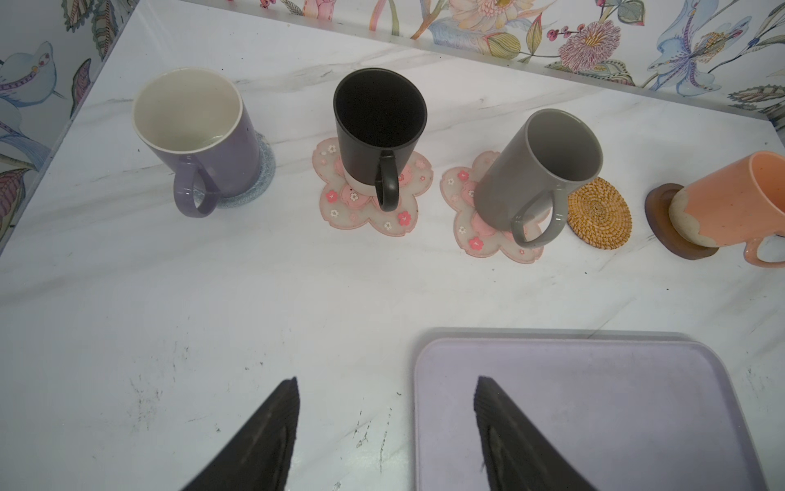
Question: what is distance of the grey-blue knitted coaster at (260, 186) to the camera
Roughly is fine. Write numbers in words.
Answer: thirty-two centimetres

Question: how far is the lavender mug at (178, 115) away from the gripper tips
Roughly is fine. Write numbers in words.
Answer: thirty-one centimetres

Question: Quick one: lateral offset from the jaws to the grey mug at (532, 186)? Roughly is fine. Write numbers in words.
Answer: fourteen centimetres right

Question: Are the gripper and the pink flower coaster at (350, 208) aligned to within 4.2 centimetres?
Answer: no

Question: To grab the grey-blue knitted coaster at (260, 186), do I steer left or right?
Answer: left

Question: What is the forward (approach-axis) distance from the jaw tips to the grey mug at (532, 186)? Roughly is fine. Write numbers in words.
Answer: twenty centimetres

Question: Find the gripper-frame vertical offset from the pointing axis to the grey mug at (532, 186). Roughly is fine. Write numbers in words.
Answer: one centimetre up

